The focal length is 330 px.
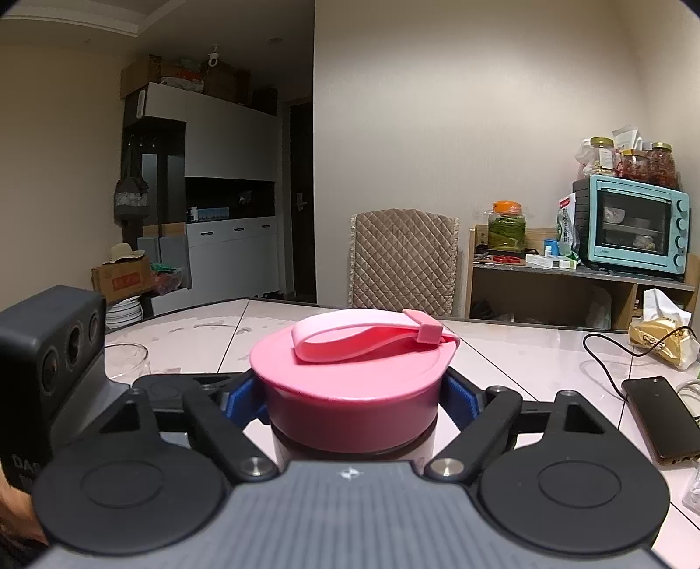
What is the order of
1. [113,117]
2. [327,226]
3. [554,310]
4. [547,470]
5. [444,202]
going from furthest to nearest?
[113,117] > [327,226] > [444,202] > [554,310] > [547,470]

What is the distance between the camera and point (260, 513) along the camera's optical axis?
0.135 feet

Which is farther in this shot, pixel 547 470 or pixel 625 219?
pixel 625 219

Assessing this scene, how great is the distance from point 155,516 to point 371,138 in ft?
4.876

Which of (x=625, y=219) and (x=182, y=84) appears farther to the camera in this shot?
(x=182, y=84)

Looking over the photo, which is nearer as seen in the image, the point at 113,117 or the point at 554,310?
the point at 554,310

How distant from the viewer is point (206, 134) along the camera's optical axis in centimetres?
218.1

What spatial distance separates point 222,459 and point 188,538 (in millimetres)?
25

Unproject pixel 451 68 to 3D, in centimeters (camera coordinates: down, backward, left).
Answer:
(-97.0, -109.7, -42.8)

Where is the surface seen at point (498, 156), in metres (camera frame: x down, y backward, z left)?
(-0.556, -1.129, -0.589)

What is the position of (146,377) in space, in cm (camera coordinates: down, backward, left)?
(4.7, -15.7, 11.8)

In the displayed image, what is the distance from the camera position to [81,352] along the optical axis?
105mm

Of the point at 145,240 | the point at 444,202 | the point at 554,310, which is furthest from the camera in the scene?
the point at 145,240

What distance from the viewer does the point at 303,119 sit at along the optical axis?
2.959 metres

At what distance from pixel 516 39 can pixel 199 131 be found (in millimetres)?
2236

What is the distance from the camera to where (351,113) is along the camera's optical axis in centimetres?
132.8

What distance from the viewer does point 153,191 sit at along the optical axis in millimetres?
2130

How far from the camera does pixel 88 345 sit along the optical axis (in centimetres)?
11.4

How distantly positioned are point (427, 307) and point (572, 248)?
0.597m

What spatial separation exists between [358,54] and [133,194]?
5.852ft

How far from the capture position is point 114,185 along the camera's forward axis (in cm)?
183.6

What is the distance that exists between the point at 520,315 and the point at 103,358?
4.178ft

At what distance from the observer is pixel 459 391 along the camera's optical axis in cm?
11.2
